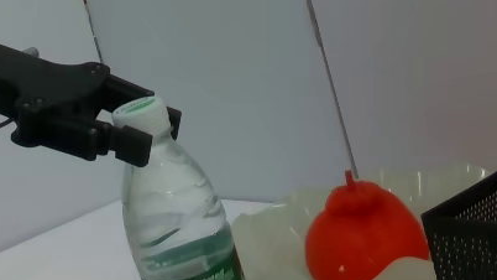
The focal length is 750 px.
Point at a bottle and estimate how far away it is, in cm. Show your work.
Location: (183, 255)
Edges: (127, 237), (223, 208)
Apparent size = √((223 − 127)² + (237 − 208)²) = 100 px
Real size ≈ 6.2 cm
Depth = focal length × real size ÷ apparent size = 750 × 6.2 ÷ 100 = 46.5 cm
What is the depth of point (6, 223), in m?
0.96
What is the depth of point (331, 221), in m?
0.56
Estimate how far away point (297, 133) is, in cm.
77.7
